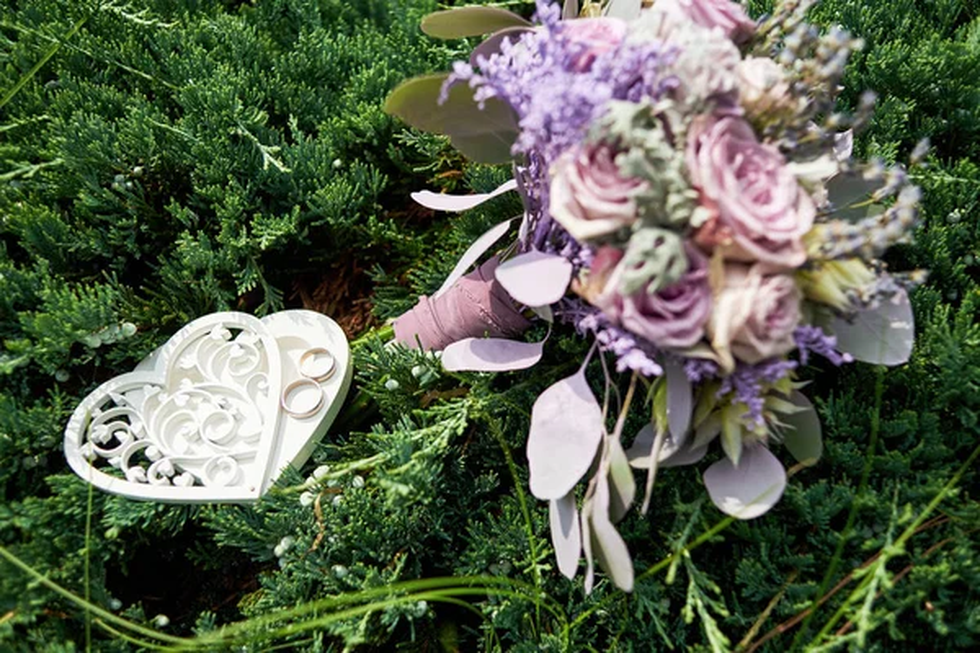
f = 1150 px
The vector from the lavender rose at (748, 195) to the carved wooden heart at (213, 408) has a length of 27.6 centimeters.
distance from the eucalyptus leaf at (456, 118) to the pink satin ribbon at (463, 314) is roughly 9.4 centimeters
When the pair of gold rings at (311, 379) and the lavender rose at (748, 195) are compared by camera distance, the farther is the pair of gold rings.
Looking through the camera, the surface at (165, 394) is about 54.8 centimeters away.
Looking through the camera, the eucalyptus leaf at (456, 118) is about 47.9 centimeters away.
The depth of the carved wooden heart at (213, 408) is 54.4 centimeters.
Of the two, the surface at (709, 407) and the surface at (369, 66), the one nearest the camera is the surface at (709, 407).
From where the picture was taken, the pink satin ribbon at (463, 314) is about 52.8 centimeters away.
